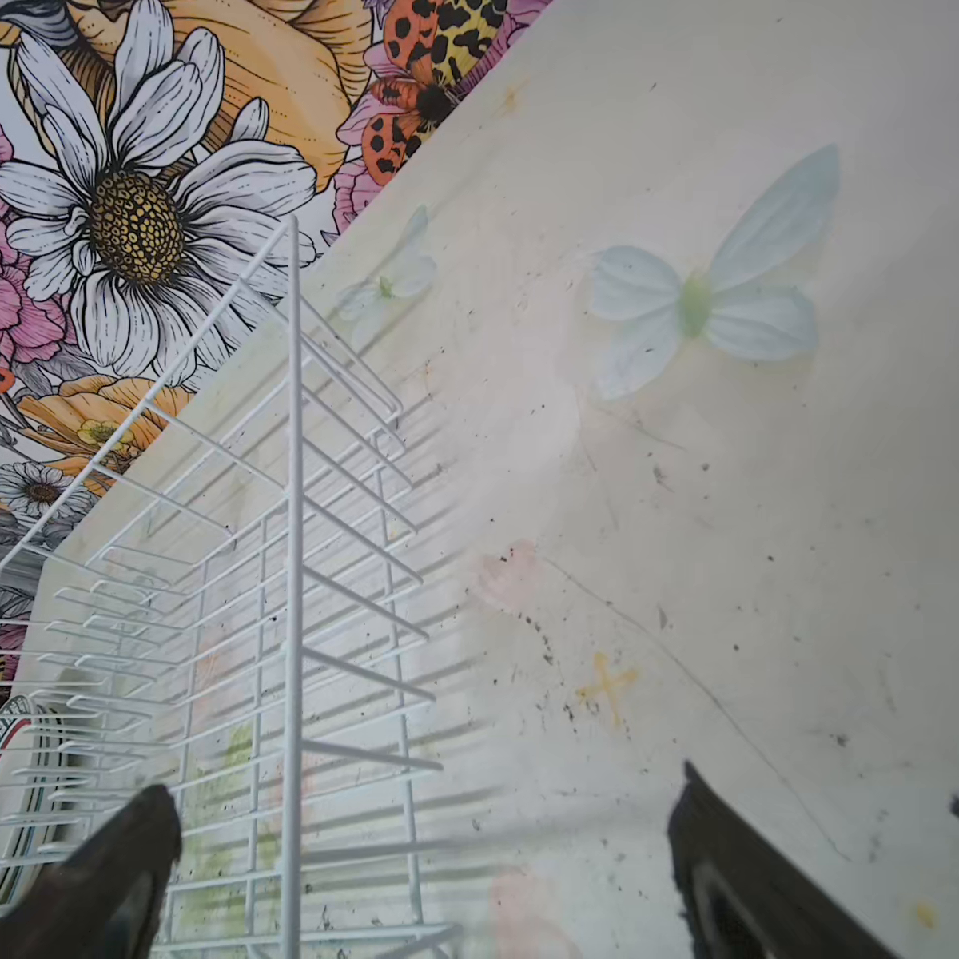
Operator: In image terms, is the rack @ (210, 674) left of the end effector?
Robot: Yes
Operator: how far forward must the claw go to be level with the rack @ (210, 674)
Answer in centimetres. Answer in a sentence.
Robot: In the gripper's forward direction, the gap from the tips to the rack @ (210, 674) measures 25 centimetres.
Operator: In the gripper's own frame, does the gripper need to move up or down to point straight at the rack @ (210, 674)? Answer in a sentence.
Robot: In the gripper frame, the vertical direction toward the rack @ (210, 674) is down.
